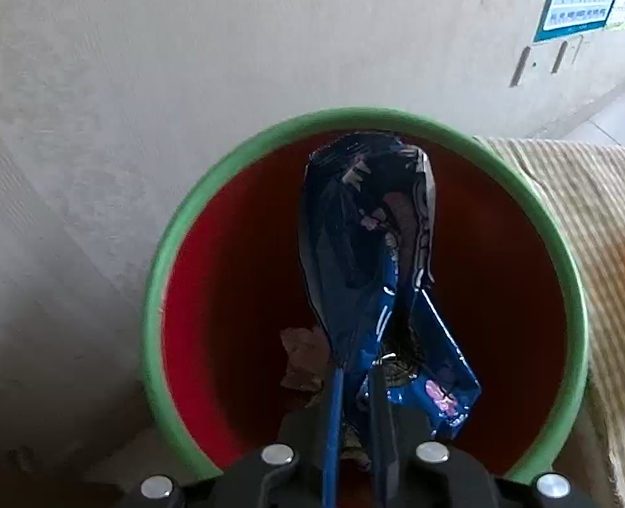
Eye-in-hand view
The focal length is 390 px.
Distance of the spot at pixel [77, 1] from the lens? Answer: 0.176 m
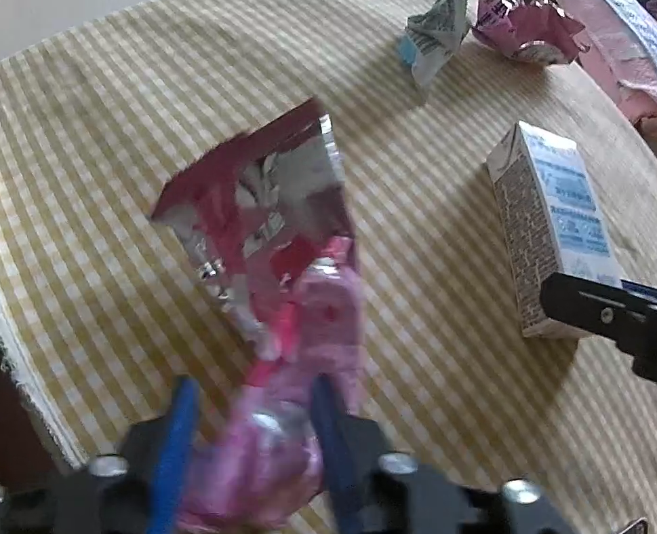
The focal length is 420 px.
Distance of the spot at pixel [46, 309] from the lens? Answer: 0.138 m
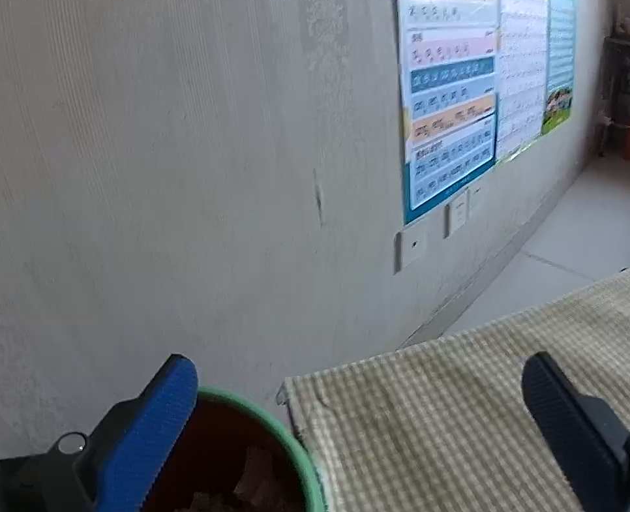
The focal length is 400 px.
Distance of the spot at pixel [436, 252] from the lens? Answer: 0.870 m
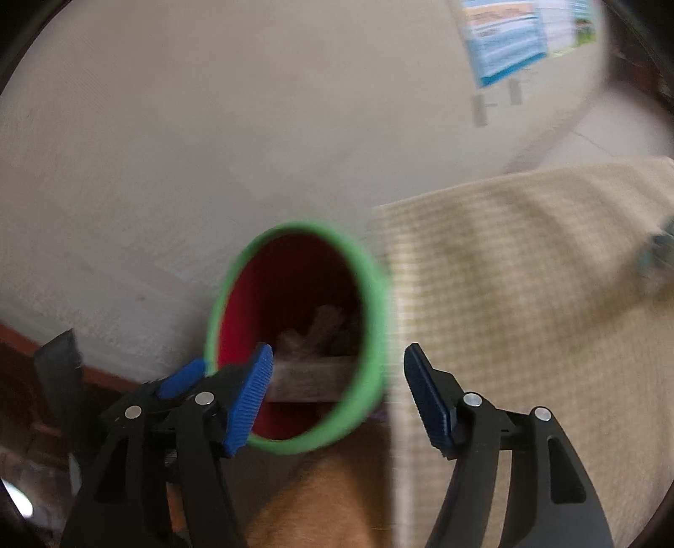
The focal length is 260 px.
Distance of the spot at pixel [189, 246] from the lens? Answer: 0.402 m
